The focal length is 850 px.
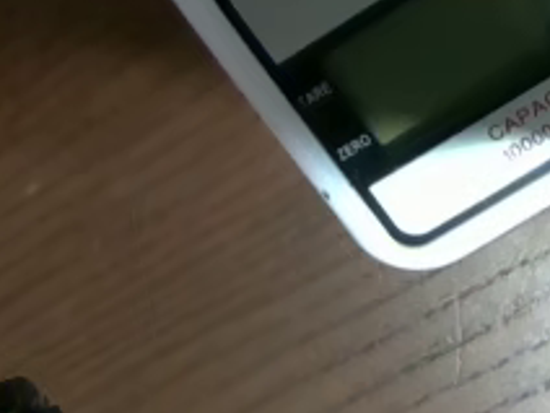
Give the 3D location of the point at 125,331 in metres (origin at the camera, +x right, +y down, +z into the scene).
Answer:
(-0.027, 0.024, 0.174)

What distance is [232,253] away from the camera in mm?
165

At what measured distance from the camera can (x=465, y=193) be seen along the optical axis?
13.7 centimetres

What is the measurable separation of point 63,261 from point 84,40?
0.042m

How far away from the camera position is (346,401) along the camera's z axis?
0.173 meters

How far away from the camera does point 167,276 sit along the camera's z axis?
169mm

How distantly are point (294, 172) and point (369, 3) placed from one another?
0.137ft

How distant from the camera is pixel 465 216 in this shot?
139mm

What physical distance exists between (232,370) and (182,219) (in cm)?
3.2

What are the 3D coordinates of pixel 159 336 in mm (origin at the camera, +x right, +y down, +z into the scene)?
(-21, 25, 174)

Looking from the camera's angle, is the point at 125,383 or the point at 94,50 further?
the point at 125,383

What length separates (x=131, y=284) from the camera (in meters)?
0.171

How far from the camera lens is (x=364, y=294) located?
164mm

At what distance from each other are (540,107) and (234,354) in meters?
0.079

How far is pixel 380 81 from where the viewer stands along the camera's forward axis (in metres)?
0.130

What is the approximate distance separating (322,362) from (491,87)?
69mm

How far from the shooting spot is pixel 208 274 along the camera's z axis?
16.8 cm

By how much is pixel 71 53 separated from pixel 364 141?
0.185 feet

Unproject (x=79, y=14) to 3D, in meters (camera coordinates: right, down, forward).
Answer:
(-0.033, -0.033, 0.154)
